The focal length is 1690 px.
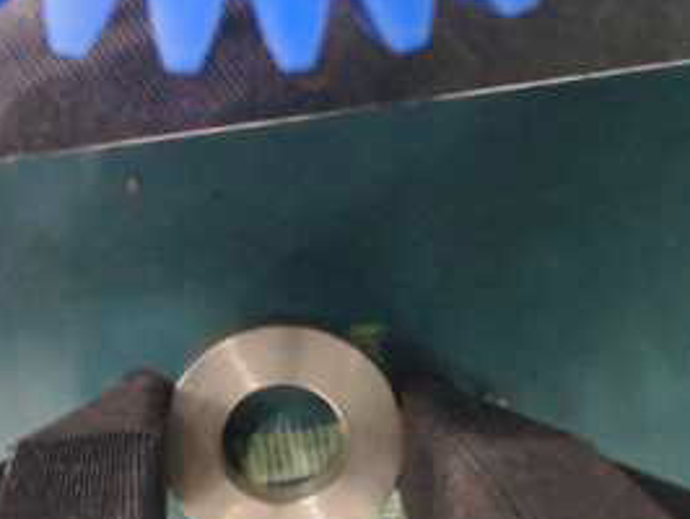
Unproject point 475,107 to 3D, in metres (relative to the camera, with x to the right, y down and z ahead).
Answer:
(0.013, -0.015, 0.166)

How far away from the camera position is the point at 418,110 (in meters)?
0.166

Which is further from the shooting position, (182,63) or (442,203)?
(442,203)

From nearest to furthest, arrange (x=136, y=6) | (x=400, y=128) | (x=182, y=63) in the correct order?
(x=182, y=63), (x=136, y=6), (x=400, y=128)

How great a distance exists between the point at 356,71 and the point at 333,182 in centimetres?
2.5

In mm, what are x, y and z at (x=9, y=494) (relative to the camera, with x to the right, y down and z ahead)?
(-24, 17, 119)

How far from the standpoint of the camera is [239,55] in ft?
0.463

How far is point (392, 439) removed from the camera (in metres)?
0.169

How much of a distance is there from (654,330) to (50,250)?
2.40 inches

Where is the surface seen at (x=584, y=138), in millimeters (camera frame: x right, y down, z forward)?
(23, -12, 168)

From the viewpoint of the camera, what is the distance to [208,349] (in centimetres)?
16.8

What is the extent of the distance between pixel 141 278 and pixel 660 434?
0.055 m

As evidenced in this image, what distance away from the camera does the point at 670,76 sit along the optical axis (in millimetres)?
167

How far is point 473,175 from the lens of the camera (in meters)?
0.168

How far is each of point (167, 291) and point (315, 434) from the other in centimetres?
2.1

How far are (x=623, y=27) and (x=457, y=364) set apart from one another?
42mm

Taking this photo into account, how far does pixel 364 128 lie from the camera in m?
0.166

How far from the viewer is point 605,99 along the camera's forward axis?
167 millimetres

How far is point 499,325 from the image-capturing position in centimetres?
17.1

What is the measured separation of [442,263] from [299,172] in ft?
0.055

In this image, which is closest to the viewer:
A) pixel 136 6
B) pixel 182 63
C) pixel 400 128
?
pixel 182 63

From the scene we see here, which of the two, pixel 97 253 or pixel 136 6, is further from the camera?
pixel 97 253

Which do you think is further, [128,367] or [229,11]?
[128,367]
